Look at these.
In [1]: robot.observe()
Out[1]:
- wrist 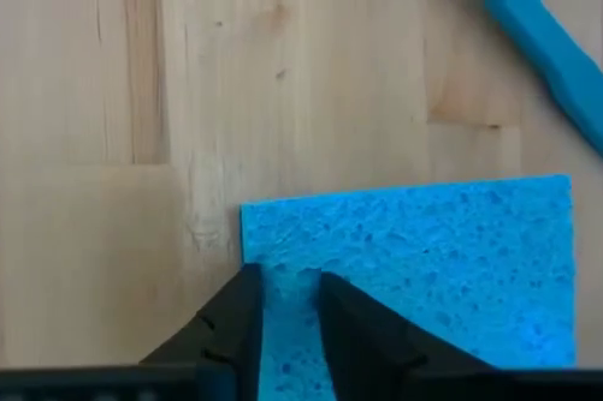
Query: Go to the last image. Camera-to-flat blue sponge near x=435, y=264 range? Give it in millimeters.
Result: The flat blue sponge near x=435, y=264 sits about 114 millimetres away.
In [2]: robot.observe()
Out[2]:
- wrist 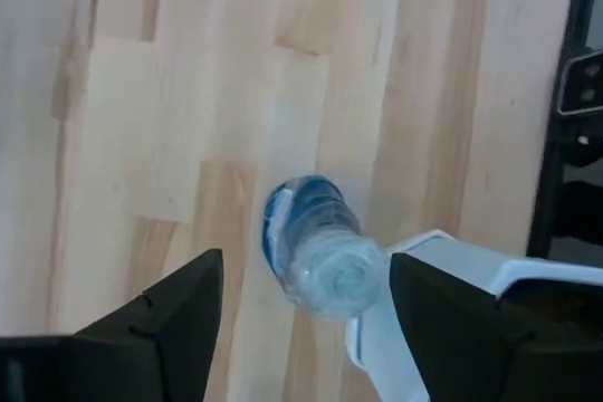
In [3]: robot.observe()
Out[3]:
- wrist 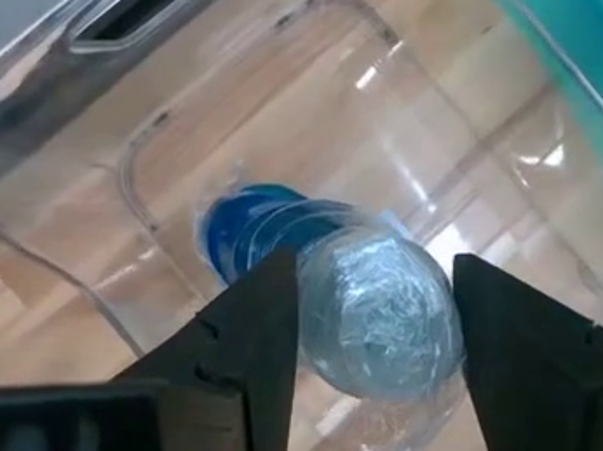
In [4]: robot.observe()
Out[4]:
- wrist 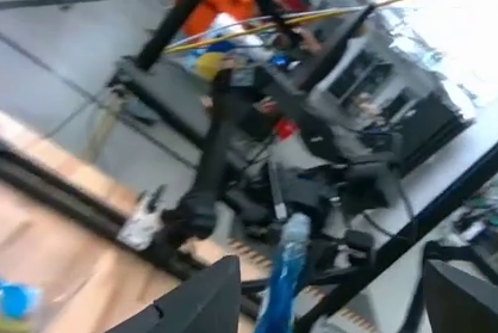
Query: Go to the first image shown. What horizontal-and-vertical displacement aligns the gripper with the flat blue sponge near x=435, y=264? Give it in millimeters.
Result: You'd go 42 millimetres to the right and 4 millimetres up.
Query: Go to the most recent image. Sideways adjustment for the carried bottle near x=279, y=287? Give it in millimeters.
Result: 40 millimetres to the left, approximately.
